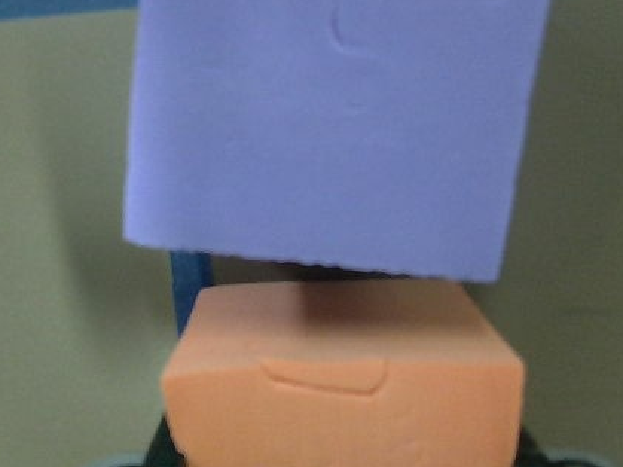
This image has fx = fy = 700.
Relative to the camera, the purple block @ <339, 75> sits at a depth of 4.0 inches.
The camera is separated from the orange block @ <342, 440> by 4.5 inches.
The depth of pixel <104, 354> is 6.9 inches.
The vector from the purple block @ <339, 75> to the orange block @ <342, 440> has a length of 2.3 inches.
